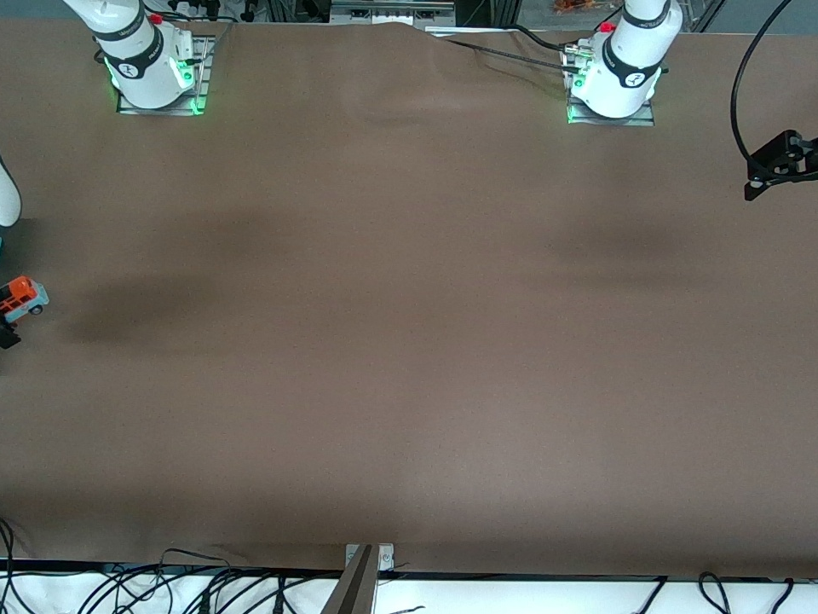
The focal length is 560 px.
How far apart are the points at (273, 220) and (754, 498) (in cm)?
105.0
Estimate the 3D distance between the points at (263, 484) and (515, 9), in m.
1.880
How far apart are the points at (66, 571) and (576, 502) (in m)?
0.897
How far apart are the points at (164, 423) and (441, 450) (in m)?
0.514
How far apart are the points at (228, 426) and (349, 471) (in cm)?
23.9
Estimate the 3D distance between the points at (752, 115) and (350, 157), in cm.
90.8
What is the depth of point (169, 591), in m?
0.949
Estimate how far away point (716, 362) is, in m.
1.070
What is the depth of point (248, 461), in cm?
100.7
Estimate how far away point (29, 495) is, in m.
0.996
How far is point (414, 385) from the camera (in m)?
1.055
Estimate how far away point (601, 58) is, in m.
1.166
